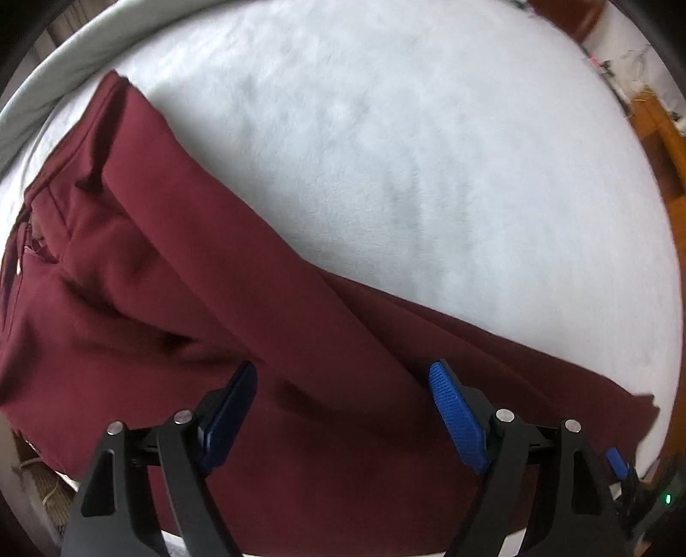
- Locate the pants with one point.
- (215,300)
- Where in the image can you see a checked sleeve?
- Not in the image
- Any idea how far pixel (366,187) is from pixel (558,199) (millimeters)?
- 221 millimeters
